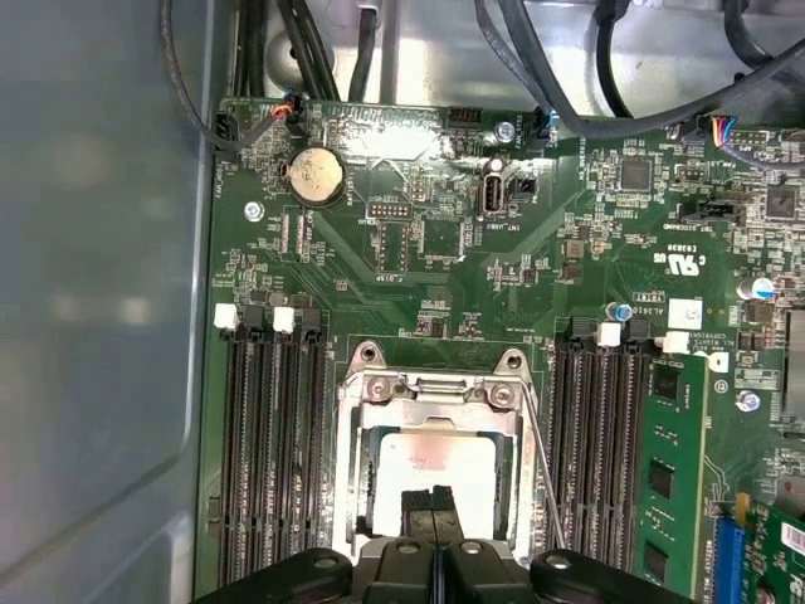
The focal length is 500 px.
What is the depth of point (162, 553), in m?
0.17
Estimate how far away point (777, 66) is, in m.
0.18
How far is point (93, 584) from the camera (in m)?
0.13
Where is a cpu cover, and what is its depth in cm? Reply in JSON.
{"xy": [434, 394], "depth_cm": 18.6}
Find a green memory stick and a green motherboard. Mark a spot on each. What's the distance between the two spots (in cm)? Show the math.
Green memory stick: at (667, 467), depth ≈ 17.3 cm
Green motherboard: at (415, 264), depth ≈ 19.2 cm
Difference across the image ≈ 11.3 cm
Depth difference = 19.2 - 17.3 = 1.9 cm
Total distance = √(difference across the image² + depth difference²) = √(11.3² + 1.9²) = 11.5 cm
